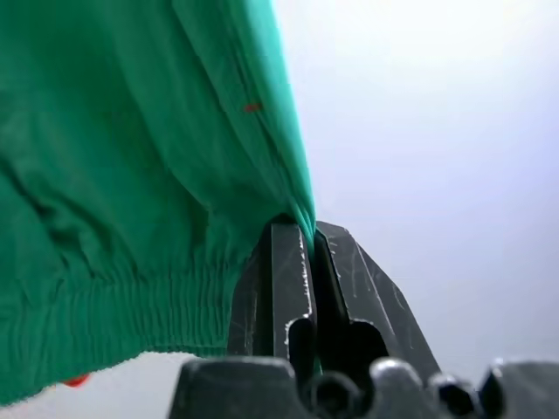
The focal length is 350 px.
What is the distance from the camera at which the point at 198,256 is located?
0.12m

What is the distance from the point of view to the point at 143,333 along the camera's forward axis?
0.387ft

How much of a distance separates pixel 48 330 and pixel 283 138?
0.11 metres

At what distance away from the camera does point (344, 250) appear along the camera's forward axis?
7.4cm

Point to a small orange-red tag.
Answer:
(78,380)

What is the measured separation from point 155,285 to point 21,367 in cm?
5.6

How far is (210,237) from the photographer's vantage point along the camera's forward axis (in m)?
0.11

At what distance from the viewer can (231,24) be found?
2.74 inches

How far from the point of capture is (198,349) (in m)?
0.12

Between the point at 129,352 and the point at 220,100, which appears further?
the point at 129,352

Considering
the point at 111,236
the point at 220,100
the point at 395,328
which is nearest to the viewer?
the point at 395,328

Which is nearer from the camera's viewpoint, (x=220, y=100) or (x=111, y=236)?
(x=220, y=100)

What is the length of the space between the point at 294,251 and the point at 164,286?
0.07 metres

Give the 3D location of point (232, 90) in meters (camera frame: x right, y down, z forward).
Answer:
(-0.009, -0.026, 0.076)

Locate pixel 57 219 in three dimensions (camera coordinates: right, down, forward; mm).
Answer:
(-78, 4, 122)

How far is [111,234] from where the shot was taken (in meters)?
0.12

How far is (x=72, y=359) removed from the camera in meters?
0.12

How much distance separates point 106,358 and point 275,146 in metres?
0.10
